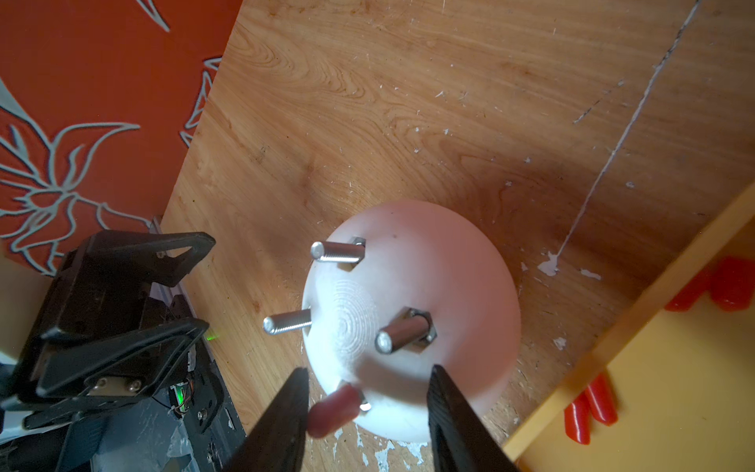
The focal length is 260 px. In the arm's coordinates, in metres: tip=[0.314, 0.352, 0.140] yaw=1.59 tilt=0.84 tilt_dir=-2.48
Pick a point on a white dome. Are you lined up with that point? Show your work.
White dome: at (449, 286)
Where the gripper would land if lowered vertically: (380, 375)
Offset right in the picture ≈ 0.023 m
Offset up in the picture ≈ 0.032 m
Picture right, in the arm's axes = (cos(yaw), sin(yaw)) = (cos(1.59), sin(1.59)) = (-0.019, 1.000)
Picture up, in the arm's axes = (-sin(yaw), cos(yaw)) = (-1.000, -0.019)
Move = offset right * picture right + offset up * picture up = 0.023 * (-0.019, 1.000) + 0.032 * (-1.000, -0.019) = (-0.032, 0.022) m
Goal = tip + move = (0.314, 0.352) + (-0.032, 0.022) = (0.282, 0.374) m
Length of the move = sqrt((-0.032)^2 + 0.022^2) = 0.039 m
Lined up (within 0.02 m)? 0.039 >= 0.02, so no
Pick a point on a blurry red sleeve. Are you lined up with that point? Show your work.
Blurry red sleeve: at (331, 410)
Where the gripper would land if lowered vertically: (380, 375)
Offset right in the picture ≈ -0.012 m
Offset up in the picture ≈ -0.010 m
Picture right, in the arm's axes = (cos(yaw), sin(yaw)) = (cos(1.59), sin(1.59)) = (-0.019, 1.000)
Picture up, in the arm's axes = (-sin(yaw), cos(yaw)) = (-1.000, -0.019)
Move = offset right * picture right + offset up * picture up = -0.012 * (-0.019, 1.000) + (-0.010) * (-1.000, -0.019) = (0.010, -0.012) m
Goal = tip + move = (0.314, 0.352) + (0.010, -0.012) = (0.324, 0.340) m
Length of the move = sqrt(0.010^2 + (-0.012)^2) = 0.016 m
Lined up (within 0.02 m)? 0.016 < 0.02, so yes
